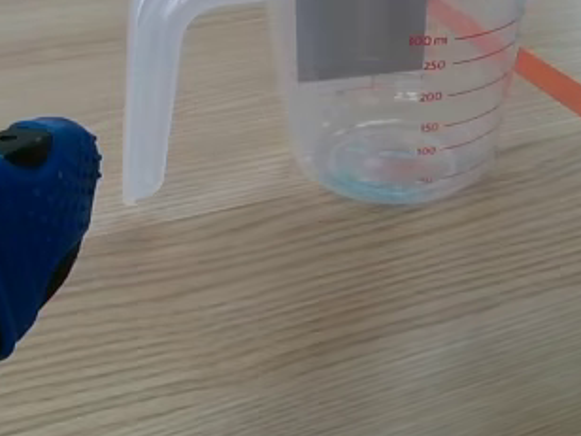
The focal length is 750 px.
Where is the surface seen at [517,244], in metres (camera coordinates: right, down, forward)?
(0.073, 0.008, 0.235)

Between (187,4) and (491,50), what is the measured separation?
0.092 meters

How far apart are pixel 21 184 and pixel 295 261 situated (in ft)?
0.471

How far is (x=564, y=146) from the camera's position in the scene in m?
0.285

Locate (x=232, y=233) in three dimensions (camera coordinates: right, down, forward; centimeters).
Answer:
(-1.9, 0.5, 24.6)

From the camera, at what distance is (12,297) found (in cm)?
9.7

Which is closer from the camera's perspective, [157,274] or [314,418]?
[314,418]

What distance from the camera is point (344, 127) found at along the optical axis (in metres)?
0.233

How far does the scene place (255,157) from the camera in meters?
0.287

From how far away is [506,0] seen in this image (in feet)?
0.674

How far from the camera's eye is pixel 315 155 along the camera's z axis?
0.830 feet

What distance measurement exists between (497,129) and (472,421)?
112 mm

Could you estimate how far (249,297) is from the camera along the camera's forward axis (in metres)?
0.220

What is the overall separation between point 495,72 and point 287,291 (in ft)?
0.303

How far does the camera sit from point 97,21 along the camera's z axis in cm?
42.1

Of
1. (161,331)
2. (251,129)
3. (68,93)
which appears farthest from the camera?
(68,93)

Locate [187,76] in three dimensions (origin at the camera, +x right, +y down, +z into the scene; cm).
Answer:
(-4.9, -6.7, 35.1)

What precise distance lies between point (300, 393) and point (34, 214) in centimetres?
10.7

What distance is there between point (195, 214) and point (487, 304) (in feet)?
0.337

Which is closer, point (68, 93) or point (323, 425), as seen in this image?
point (323, 425)

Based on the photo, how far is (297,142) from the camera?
0.261 meters

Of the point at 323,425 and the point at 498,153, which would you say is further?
the point at 498,153

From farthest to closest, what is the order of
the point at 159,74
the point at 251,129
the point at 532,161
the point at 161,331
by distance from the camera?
the point at 251,129, the point at 532,161, the point at 159,74, the point at 161,331
